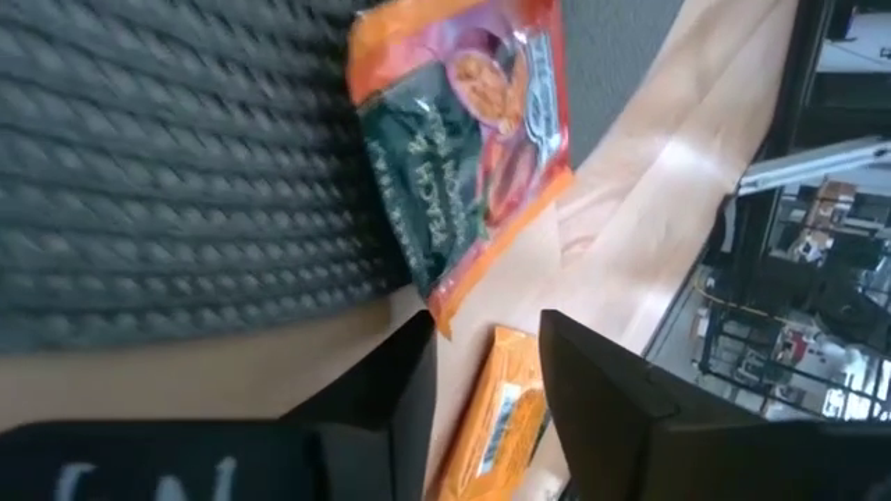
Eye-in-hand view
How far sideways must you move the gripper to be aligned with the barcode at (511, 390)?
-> 0.4 inches to the right
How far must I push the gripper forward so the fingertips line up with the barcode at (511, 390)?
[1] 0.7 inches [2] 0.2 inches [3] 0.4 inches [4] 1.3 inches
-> [4] 1.3 inches
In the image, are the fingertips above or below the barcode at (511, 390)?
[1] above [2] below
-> [1] above
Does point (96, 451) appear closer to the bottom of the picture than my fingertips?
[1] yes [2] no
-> [1] yes
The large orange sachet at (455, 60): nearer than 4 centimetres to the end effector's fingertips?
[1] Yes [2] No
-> [2] No
